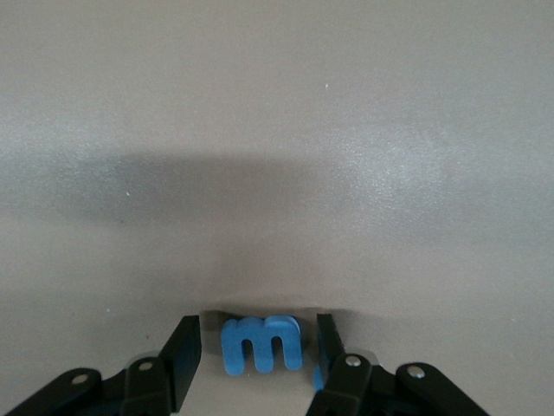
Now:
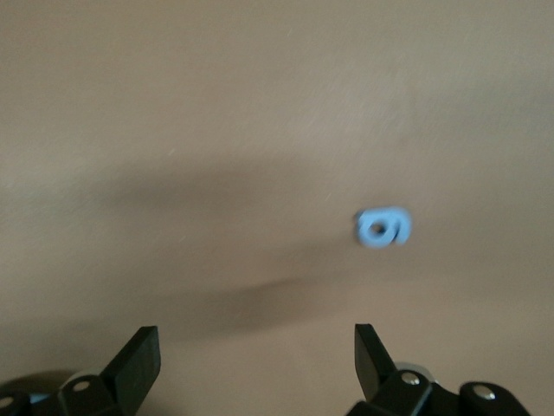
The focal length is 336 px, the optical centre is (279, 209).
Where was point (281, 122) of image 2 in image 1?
[281, 201]
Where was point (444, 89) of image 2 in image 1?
[509, 221]
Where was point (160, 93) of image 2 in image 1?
[134, 118]
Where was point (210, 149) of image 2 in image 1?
[177, 209]
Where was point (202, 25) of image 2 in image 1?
[215, 49]
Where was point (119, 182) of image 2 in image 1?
[46, 215]
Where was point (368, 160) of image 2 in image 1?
[382, 284]
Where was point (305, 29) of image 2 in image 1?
[346, 91]
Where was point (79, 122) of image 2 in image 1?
[18, 124]
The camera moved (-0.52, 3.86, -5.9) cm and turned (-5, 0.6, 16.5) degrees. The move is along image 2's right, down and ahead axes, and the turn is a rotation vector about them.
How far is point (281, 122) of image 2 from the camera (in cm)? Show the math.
In image 1: (281, 201)
Lens distortion: small
Without the rotation = (281, 201) rotated by (5, -0.6, -16.5) degrees = (271, 172)
Shift in y = 172 - 122 = 50 px
Pixels from centre = 172 - 209 = -37 px
Depth = (focal length * move down - pixels from centre * move ahead) / shift = (336 * 3.86 - (-37) * (-5.9)) / 50 = (1296.96 - 218.3) / 50 = 1078.66 / 50 = 21.6 cm
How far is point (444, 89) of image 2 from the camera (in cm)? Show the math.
In image 1: (509, 221)
Lens distortion: small
Without the rotation = (509, 221) rotated by (5, -0.6, -16.5) degrees = (496, 127)
Shift in x = 496 - 444 = 52 px
Pixels from centre = 496 - 279 = 217 px
Depth = (focal length * move right - pixels from centre * move ahead) / shift = (336 * (-0.52) - 217 * (-5.9)) / 52 = (-174.72 - (-1280.3)) / 52 = 1105.58 / 52 = 21.3 cm
